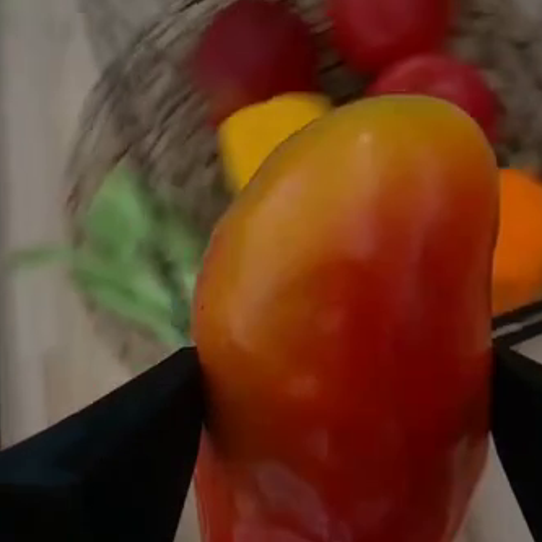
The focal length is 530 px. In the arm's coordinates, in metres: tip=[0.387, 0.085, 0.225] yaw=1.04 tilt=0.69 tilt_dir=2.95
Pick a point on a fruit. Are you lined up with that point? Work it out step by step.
Fruit: pixel (347, 327)
Where the gripper would land, going straight down: (353, 377)
Offset right in the image ≈ 0.004 m
Offset up in the image ≈ 0.005 m
Image right, in the arm's axes = (cos(yaw), sin(yaw)) = (cos(1.04), sin(1.04)) = (0.506, 0.862)
Image up, in the arm's axes = (-sin(yaw), cos(yaw)) = (-0.862, 0.506)
Move = offset right * image right + offset up * image up = 0.004 * (0.506, 0.862) + 0.005 * (-0.862, 0.506) = (-0.002, 0.006) m
New position = tip + move = (0.387, 0.085) + (-0.002, 0.006) = (0.385, 0.091) m
Length of the move = sqrt((-0.002)^2 + 0.006^2) = 0.006 m
Lined up (within 0.02 m)? 0.006 < 0.02, so yes
